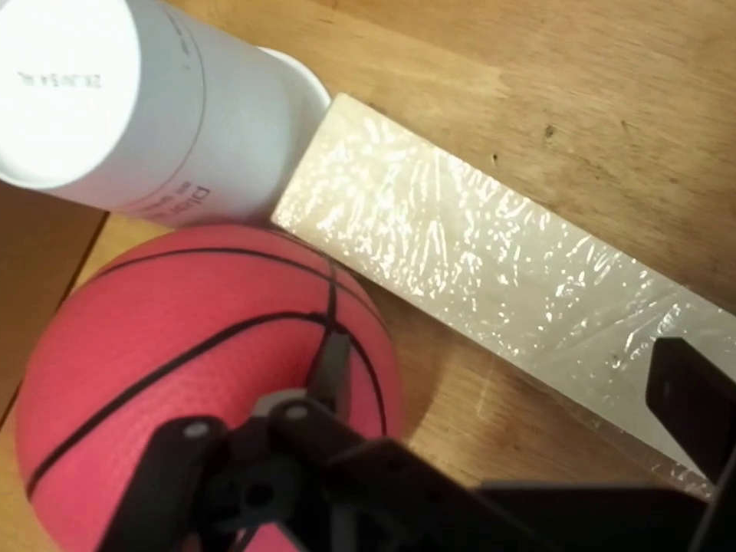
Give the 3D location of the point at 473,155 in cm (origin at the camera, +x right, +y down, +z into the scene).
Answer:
(4.3, -4.9, 22.5)

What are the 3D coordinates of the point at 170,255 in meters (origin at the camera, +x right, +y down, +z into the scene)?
(-0.055, -0.006, 0.161)

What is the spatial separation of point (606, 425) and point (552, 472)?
0.029 m

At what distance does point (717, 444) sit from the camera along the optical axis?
0.126 m

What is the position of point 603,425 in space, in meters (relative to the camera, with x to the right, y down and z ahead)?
(0.090, 0.057, 0.211)

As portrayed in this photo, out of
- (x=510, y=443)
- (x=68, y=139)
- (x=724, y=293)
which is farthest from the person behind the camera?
(x=510, y=443)

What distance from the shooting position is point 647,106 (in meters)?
0.206

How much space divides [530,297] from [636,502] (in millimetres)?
107

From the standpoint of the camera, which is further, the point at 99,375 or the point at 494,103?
the point at 494,103

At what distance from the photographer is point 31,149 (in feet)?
0.509

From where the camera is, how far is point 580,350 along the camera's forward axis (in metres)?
0.190

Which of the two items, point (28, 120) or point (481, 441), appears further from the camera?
point (481, 441)

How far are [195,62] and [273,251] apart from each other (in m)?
0.057

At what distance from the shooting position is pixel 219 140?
175mm

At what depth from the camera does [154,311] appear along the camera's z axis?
0.484 ft

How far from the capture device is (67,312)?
0.156 meters

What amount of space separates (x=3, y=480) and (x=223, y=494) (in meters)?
0.253

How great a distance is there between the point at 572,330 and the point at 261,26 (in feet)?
0.604

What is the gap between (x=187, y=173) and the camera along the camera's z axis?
0.173m

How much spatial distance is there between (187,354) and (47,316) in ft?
0.563

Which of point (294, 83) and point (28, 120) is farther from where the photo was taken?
point (294, 83)

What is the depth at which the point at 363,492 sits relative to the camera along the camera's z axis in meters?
0.087

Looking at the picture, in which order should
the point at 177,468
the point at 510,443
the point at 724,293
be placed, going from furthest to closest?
the point at 510,443 → the point at 724,293 → the point at 177,468
